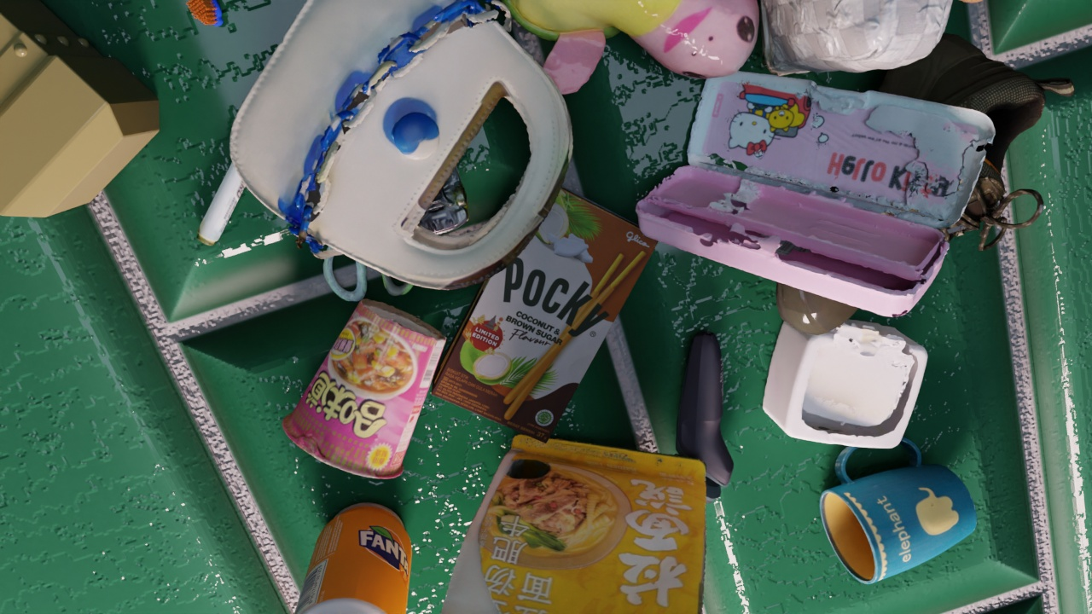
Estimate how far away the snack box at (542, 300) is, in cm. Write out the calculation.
Edges: (601, 207), (487, 418)
True size ≈ 18.7 cm
Size in pixels = sqrt((601 - 487)^2 + (418 - 207)^2) = 240 px
Focal length ≈ 780 px
Depth = focal length * true size / size in pixels = 780 * 18.7 / 240 = 60.8 cm
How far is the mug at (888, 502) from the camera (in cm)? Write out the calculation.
Edges: (829, 541), (961, 480)
True size ≈ 12.5 cm
Size in pixels = sqrt((961 - 829)^2 + (541 - 480)^2) = 145 px
Depth = focal length * true size / size in pixels = 780 * 12.5 / 145 = 67.2 cm
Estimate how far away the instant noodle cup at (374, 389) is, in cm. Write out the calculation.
Edges: (399, 309), (331, 466)
True size ≈ 12.9 cm
Size in pixels = sqrt((399 - 331)^2 + (466 - 309)^2) = 171 px
Depth = focal length * true size / size in pixels = 780 * 12.9 / 171 = 58.8 cm
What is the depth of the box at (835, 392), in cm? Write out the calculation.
Edges: (765, 382), (921, 381)
True size ≈ 12.6 cm
Size in pixels = sqrt((921 - 765)^2 + (382 - 381)^2) = 156 px
Depth = focal length * true size / size in pixels = 780 * 12.6 / 156 = 63.0 cm
